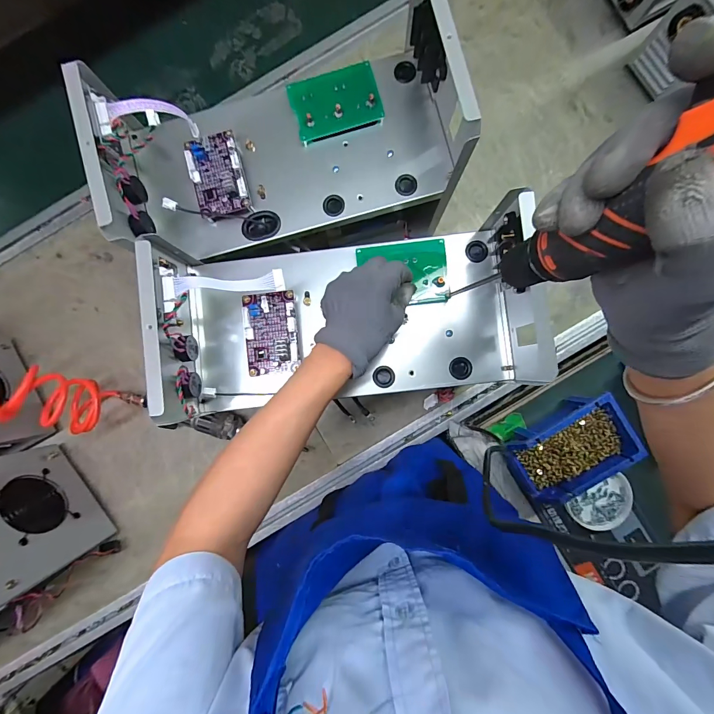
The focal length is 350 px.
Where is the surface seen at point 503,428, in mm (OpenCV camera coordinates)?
(233, 114, 558)

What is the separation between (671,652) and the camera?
0.669 ft

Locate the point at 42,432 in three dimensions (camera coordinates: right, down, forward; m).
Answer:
(-0.523, 0.126, 0.585)

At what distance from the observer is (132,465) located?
61.6cm

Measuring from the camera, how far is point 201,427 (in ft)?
1.838

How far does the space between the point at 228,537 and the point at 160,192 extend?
1.342 ft

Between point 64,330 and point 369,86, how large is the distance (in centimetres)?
62.3

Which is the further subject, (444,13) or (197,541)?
(444,13)

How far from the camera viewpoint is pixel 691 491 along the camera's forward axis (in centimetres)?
26.4

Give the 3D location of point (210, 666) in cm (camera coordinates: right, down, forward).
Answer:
(-9.1, 19.2, 21.9)

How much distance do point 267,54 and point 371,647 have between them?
836 millimetres

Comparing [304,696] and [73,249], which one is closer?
[304,696]

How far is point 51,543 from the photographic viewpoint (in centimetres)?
47.7

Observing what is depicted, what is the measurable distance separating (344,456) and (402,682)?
0.408 metres

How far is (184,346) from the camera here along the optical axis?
14.35 inches

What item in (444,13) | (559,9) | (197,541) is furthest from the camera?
(559,9)

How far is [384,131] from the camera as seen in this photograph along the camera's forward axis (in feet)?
1.406

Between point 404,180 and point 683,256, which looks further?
point 404,180

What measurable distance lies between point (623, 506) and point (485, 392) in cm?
26.4

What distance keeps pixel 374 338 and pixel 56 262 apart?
2.068 feet

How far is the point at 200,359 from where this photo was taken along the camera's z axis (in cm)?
42.9

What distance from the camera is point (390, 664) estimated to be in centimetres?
19.7

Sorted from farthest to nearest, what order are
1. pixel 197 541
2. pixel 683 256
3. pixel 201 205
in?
pixel 201 205 → pixel 197 541 → pixel 683 256
